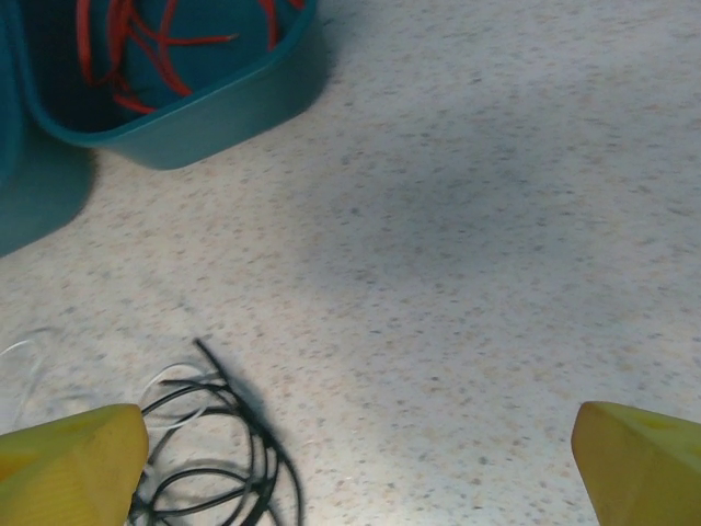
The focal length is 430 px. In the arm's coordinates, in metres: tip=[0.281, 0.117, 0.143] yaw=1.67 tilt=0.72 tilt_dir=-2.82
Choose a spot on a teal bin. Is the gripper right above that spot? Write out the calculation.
Teal bin: at (249, 88)
Spot straight below the gripper: (406, 395)
Offset right in the picture: about -0.065 m
Offset up in the picture: about 0.144 m
Picture right, in the arm's axes = (cos(yaw), sin(yaw)) = (cos(1.67), sin(1.67)) = (-0.099, 0.995)
Picture up, in the arm's axes = (-sin(yaw), cos(yaw)) = (-0.995, -0.099)
Move = offset right * picture right + offset up * picture up = -0.065 * (-0.099, 0.995) + 0.144 * (-0.995, -0.099) = (-0.137, -0.079) m
Target = tip + move = (0.281, 0.117) + (-0.137, -0.079) = (0.144, 0.038) m
Length of the move = sqrt((-0.137)^2 + (-0.079)^2) = 0.158 m
Lined up (within 0.02 m)? 0.158 >= 0.02, so no
